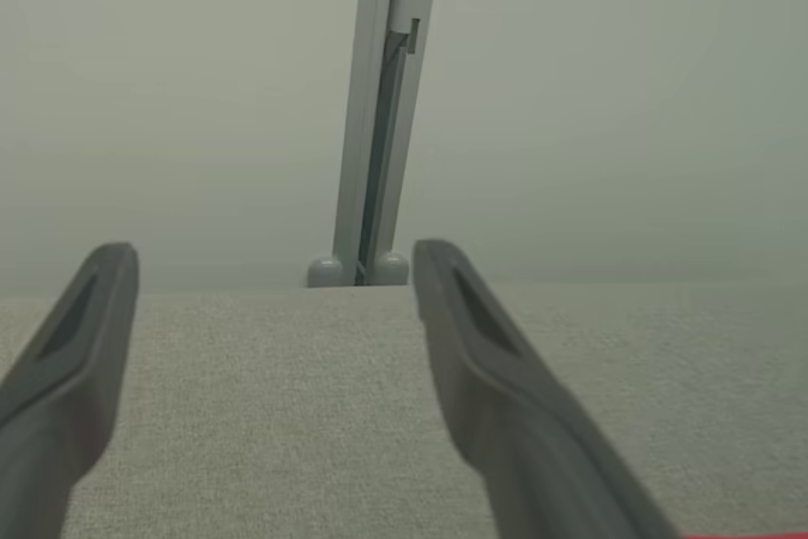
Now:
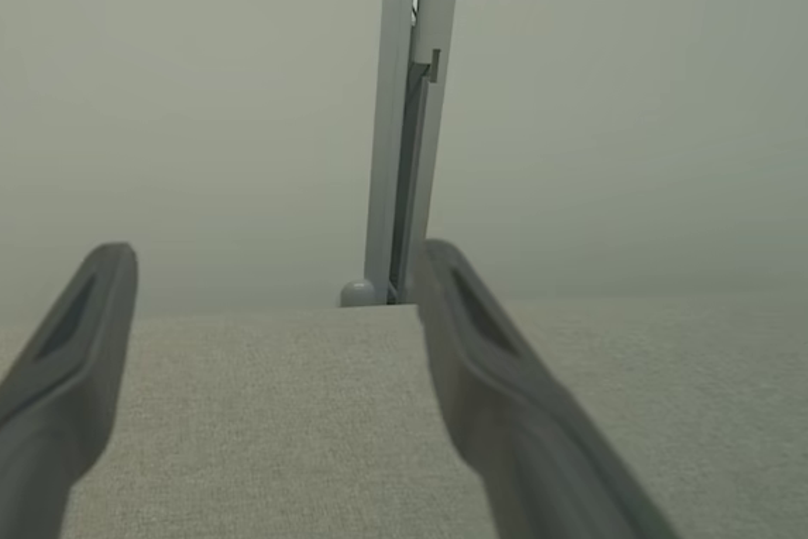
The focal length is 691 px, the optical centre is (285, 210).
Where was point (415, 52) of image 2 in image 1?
[393, 22]
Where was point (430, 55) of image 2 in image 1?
[409, 25]
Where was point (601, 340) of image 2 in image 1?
[580, 330]
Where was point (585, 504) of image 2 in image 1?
on the gripper
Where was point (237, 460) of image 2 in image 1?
[192, 458]
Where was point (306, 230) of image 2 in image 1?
[274, 207]
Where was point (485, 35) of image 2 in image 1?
[466, 8]
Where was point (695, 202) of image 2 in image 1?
[670, 188]
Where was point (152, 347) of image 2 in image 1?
hidden
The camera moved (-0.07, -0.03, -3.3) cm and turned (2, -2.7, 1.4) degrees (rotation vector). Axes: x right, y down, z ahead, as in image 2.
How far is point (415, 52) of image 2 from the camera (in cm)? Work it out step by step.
Match in image 1: (393, 22)
Lens distortion: small
With the camera's turn undone = (393, 22) rotated by (-2, 2.7, -1.4) degrees = (421, 43)
Parallax in y = 43 - 52 = -9 px, too small to triangulate
Depth ≈ 73.0 cm
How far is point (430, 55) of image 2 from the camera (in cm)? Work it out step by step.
Match in image 1: (409, 25)
Lens distortion: small
With the camera's turn undone = (409, 25) rotated by (-2, 2.7, -1.4) degrees = (437, 46)
Parallax in y = 46 - 55 = -9 px, too small to triangulate
Depth ≈ 72.8 cm
